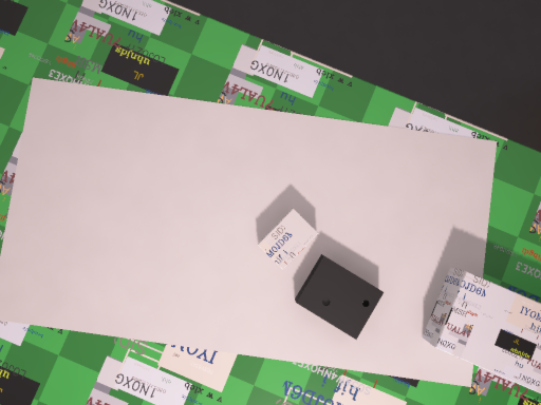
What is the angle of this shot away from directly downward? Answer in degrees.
roughly 3°
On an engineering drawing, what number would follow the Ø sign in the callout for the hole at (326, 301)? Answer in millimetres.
roughly 9 mm
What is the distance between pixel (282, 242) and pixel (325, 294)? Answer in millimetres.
roughly 80 mm
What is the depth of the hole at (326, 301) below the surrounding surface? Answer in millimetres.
roughly 3 mm
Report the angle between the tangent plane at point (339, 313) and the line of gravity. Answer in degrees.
roughly 90°
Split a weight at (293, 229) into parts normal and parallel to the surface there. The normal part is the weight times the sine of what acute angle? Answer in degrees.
roughly 90°
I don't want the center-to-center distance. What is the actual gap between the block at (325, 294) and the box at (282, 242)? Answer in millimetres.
roughly 23 mm
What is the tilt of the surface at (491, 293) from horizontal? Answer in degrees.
roughly 0°
